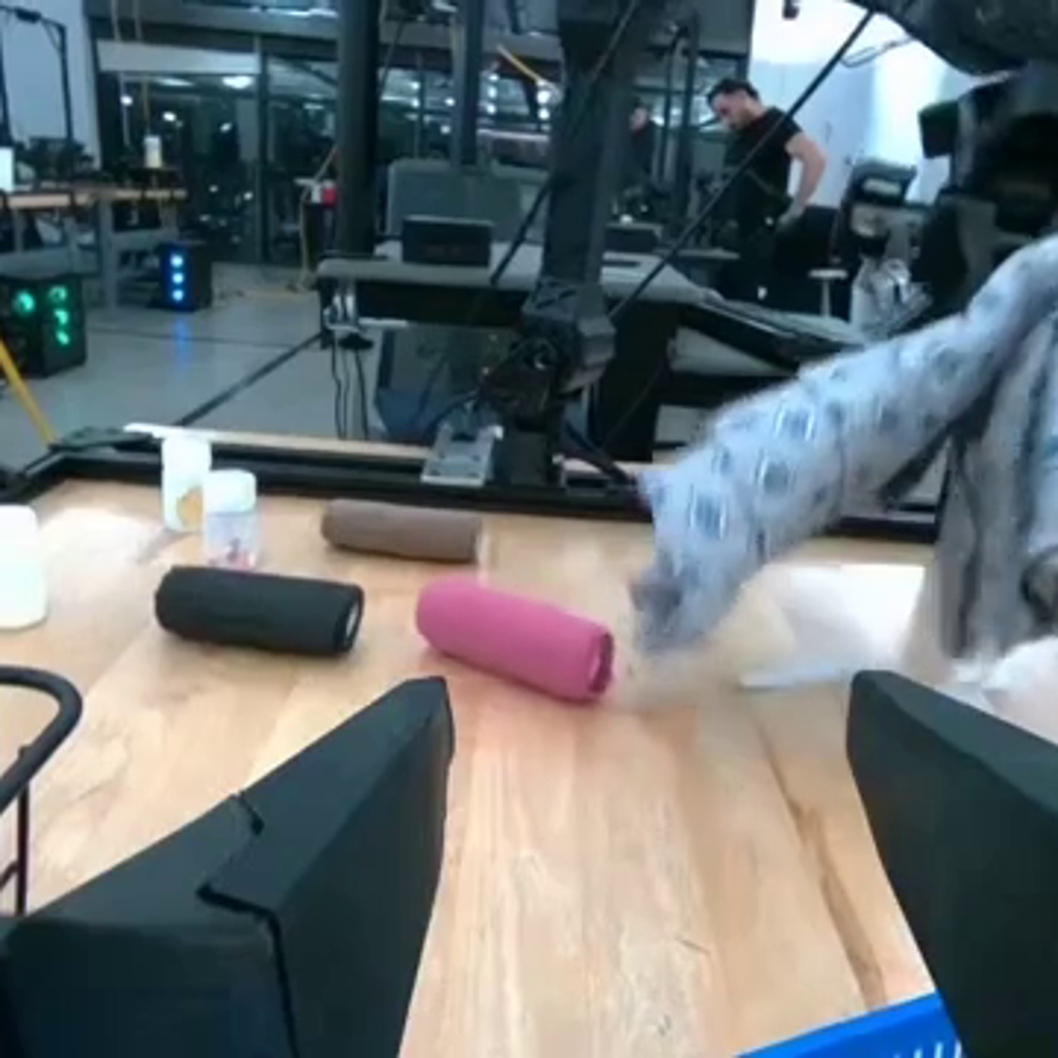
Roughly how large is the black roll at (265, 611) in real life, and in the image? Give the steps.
Physical size: about 10.9 cm
Edges: (156, 599), (360, 623)
Size in the image = sqrt((360 - 156)^2 + (623 - 599)^2) = 205 px
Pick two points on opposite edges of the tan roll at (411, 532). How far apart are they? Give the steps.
Physical size: about 10.7 cm
Edges: (324, 522), (479, 540)
Size in the image = sqrt((479 - 324)^2 + (540 - 522)^2) = 156 px
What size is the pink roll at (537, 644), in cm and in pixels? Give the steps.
Physical size: about 11.3 cm
Edges: (417, 600), (613, 673)
Size in the image = sqrt((613 - 417)^2 + (673 - 600)^2) = 209 px
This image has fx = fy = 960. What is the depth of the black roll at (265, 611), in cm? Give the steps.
Depth = focal length * physical size / size in the image = 960 * 10.9 / 205 = 51.0 cm
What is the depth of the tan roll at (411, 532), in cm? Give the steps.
Depth = focal length * physical size / size in the image = 960 * 10.7 / 156 = 65.8 cm
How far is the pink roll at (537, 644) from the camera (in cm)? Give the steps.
Depth = focal length * physical size / size in the image = 960 * 11.3 / 209 = 51.9 cm
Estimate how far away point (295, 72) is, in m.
4.650
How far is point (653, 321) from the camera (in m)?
1.123
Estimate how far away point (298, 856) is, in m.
0.064
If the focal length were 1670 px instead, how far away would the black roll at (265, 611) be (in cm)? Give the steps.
Depth = focal length * physical size / size in the image = 1670 * 10.9 / 205 = 88.8 cm
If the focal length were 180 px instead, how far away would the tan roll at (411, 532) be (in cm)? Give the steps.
Depth = focal length * physical size / size in the image = 180 * 10.7 / 156 = 12.3 cm
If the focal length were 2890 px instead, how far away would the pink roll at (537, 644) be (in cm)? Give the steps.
Depth = focal length * physical size / size in the image = 2890 * 11.3 / 209 = 156.3 cm
